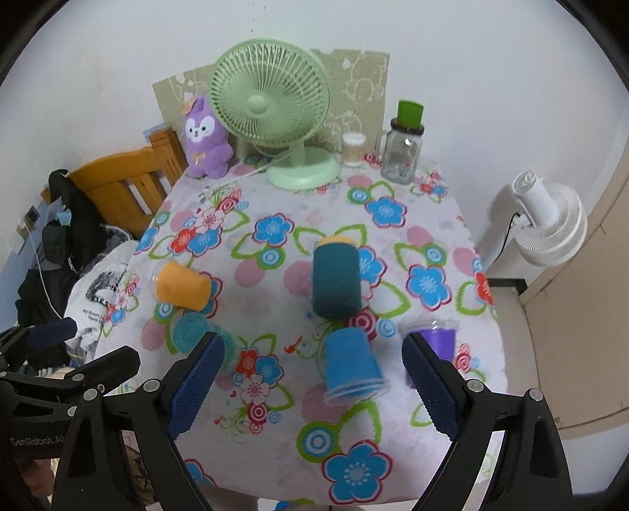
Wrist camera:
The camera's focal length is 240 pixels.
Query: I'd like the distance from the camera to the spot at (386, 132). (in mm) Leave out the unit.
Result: 532
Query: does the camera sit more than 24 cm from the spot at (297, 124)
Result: yes
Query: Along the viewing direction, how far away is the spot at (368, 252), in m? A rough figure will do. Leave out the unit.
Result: 0.40
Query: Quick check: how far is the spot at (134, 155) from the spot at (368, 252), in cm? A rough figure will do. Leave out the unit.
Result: 73
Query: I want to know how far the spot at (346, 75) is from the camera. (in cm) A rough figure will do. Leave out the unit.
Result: 42
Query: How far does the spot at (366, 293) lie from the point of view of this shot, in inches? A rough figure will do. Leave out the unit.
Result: 14
